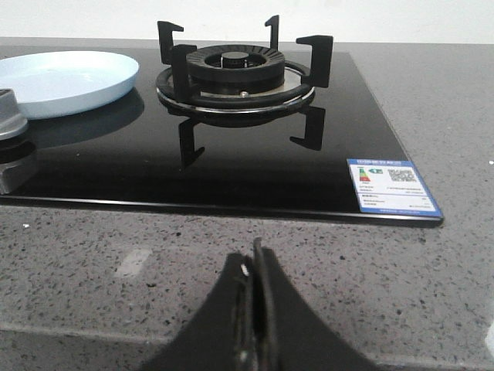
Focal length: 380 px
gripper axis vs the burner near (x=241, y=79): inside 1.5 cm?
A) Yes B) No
B) No

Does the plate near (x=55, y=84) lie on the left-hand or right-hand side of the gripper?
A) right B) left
B) left

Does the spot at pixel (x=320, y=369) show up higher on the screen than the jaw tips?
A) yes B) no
B) no

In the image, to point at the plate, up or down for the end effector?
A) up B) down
A) up

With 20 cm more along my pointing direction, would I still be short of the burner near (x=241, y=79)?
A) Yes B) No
A) Yes

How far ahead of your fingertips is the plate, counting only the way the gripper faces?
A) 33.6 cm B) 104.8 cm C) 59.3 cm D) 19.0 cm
A) 33.6 cm

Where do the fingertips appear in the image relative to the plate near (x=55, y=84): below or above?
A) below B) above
A) below

